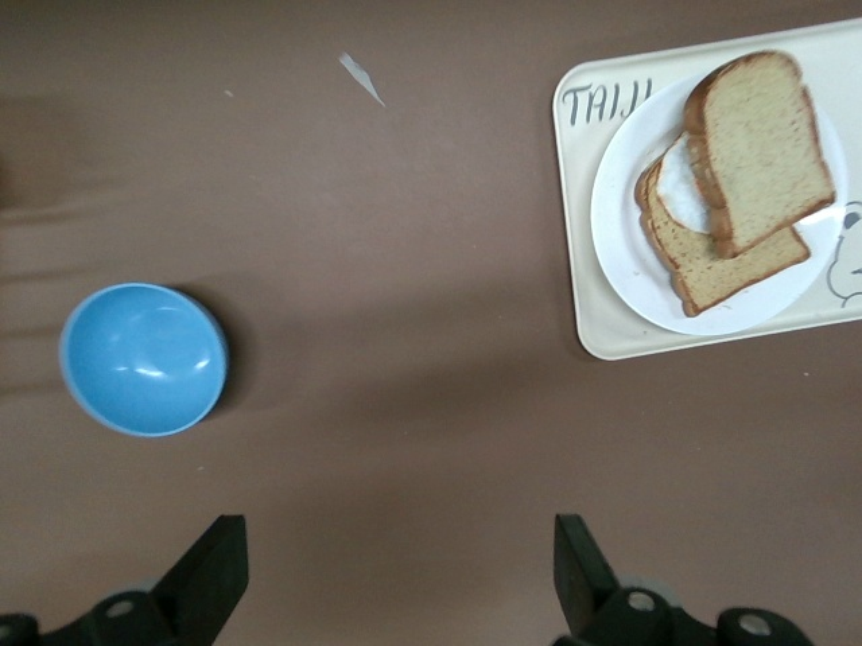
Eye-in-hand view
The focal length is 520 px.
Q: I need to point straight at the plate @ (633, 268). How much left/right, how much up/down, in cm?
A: Move 19.6 cm to the right and 9.0 cm up.
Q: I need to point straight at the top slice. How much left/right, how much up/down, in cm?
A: Move 27.0 cm to the right and 16.9 cm up.
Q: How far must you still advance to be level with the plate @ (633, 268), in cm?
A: 33.5 cm more.
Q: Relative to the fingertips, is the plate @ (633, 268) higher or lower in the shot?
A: In the shot, the plate @ (633, 268) appears higher than the fingertips.
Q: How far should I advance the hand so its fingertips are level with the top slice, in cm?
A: Roughly 26.8 cm.
